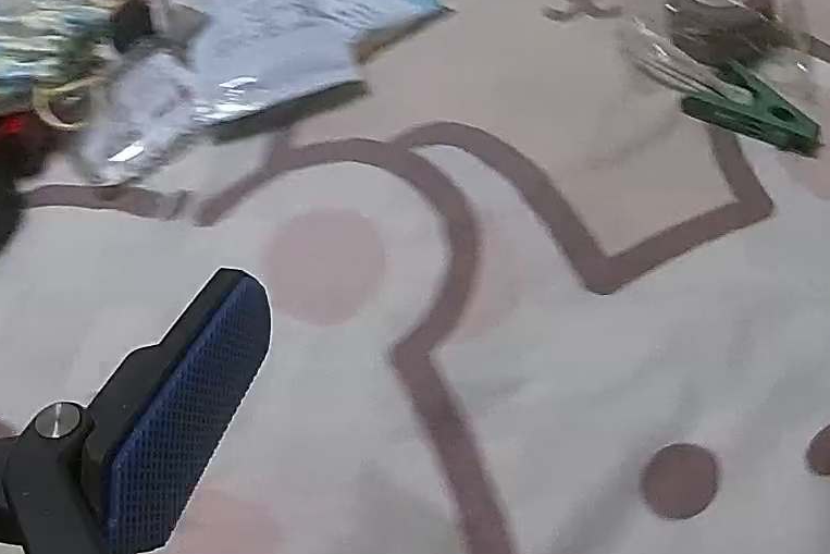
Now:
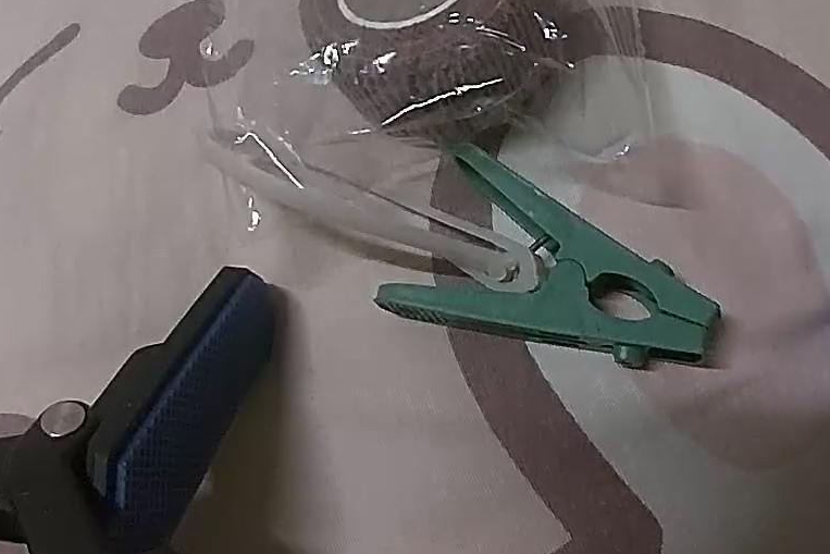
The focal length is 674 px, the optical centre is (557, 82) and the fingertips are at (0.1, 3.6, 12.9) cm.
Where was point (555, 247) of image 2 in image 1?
[760, 97]
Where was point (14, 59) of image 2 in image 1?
out of view
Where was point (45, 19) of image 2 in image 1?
out of view
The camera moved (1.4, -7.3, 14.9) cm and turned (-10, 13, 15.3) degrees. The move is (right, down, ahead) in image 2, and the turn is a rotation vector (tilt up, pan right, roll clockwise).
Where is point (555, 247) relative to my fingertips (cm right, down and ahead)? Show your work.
Match in image 1: (760, 97)
Lens distortion: small
Corrected for the turn = (760, 97) rotated by (10, -13, -15.3) degrees = (586, -52)
Shift in y = -52 − 247 = -299 px
Pixels from centre = -52 − 82 = -134 px
Depth = (focal length × move down − pixels from centre × move ahead) / shift = (674 × (-7.3) − (-134) × 14.9) / (-299) = (-4920.2 − (-1996.6)) / (-299) = -2923.6 / (-299) = 9.8 cm
Right of the camera = (x − centre x) × depth / focal length = (555 − 557) × 9.8 / 674 = 0.0 cm
Down from the camera = (y − centre y) × depth / focal length = (247 − 82) × 9.8 / 674 = 2.4 cm
From the fingertips = (right, down, depth) − fingertips = (0.0, 2.4, 9.8) − (0.1, 3.6, 12.9) = (-0.1, -1.2, -3.1) cm
Between the fingers? no
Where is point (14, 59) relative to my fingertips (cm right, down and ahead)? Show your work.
Match in image 1: out of view, so can't triangulate
Depth ≈ 14.0 cm
Right of the camera ≈ -14.9 cm
Down from the camera ≈ -0.6 cm
From the fingertips = (right, down, depth) − fingertips = (-14.9, -0.6, 14.0) − (0.1, 3.6, 12.9) = (-15.0, -4.2, 1.1) cm
Between the fingers? no
